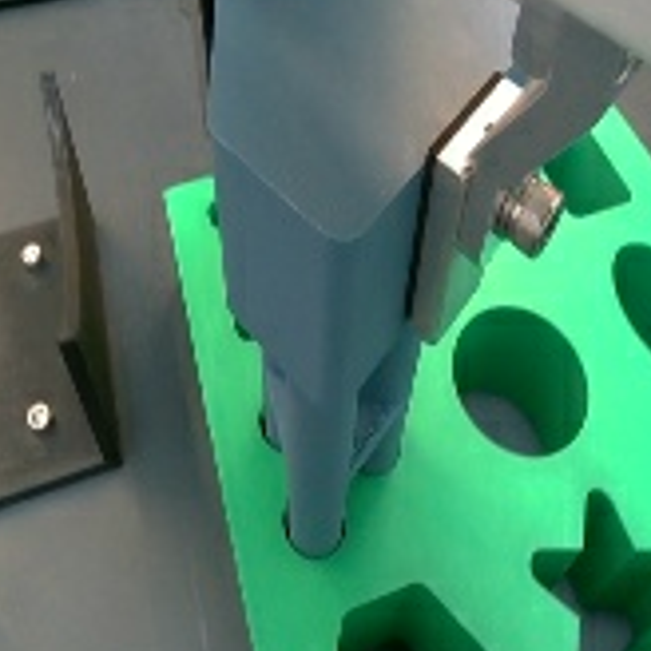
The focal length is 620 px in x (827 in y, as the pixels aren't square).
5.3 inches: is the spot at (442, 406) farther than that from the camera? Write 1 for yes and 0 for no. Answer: 1
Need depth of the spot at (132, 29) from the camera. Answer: 16.4 inches
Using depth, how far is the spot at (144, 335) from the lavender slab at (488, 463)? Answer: No lavender slab in view
